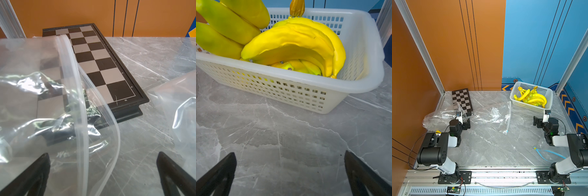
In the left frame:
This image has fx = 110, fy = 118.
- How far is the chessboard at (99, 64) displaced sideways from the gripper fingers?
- 0.9 centimeters left
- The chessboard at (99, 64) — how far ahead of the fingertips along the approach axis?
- 15.8 centimeters
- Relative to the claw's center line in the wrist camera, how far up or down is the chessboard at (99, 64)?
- 4.2 centimeters up
